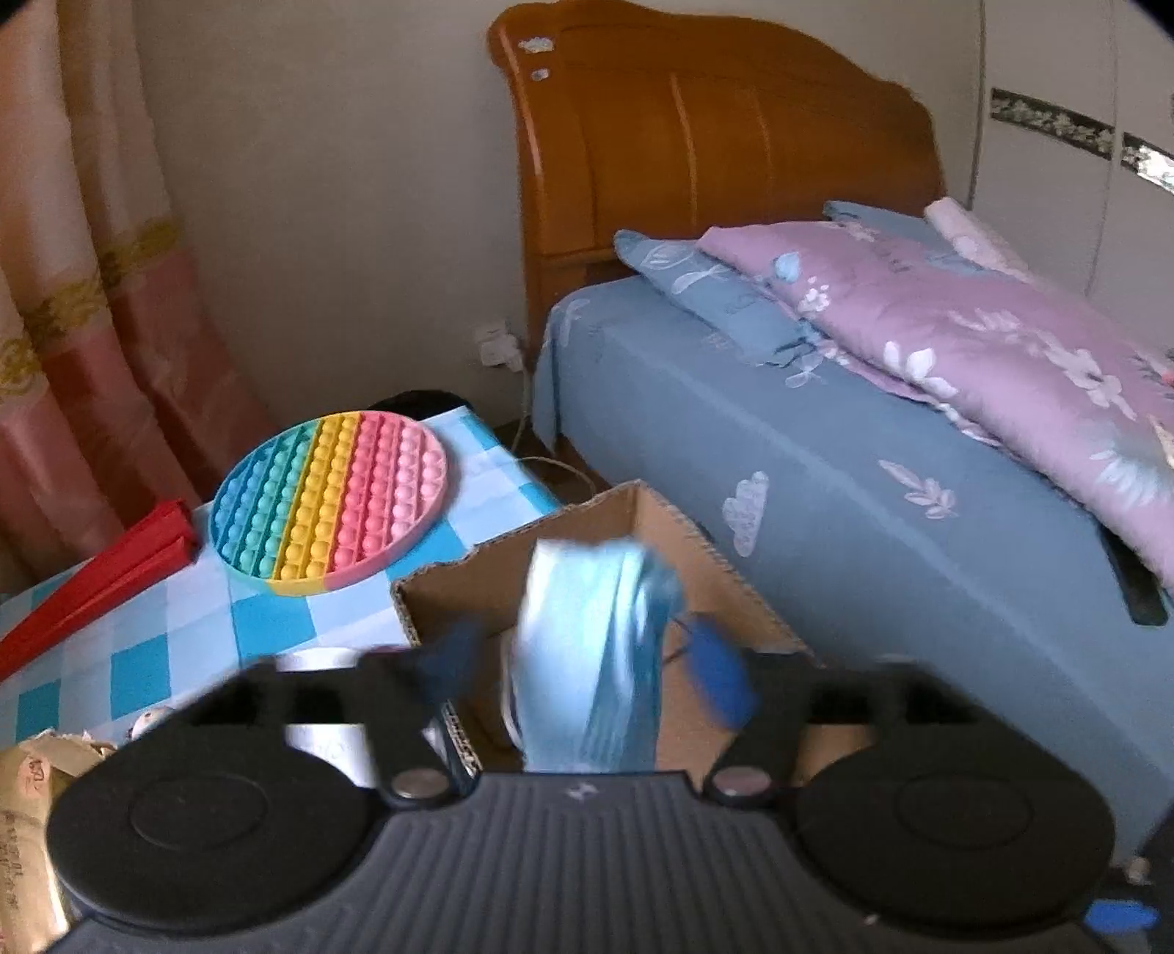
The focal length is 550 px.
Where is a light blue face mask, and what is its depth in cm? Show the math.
Location: (596, 607)
Edges: (513, 643), (660, 670)
Span in the image = √((660 - 513)² + (670 - 643)²) = 149 px
True span ≈ 3.7 cm
Depth = focal length · true span / span in the image = 550 · 3.7 / 149 = 13.7 cm
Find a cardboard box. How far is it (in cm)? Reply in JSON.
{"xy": [486, 584], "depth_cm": 25.9}
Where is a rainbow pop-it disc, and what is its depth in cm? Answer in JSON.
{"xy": [336, 494], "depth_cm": 37.8}
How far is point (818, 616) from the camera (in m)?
0.641
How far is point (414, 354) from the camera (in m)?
1.129
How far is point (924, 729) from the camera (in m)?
0.062
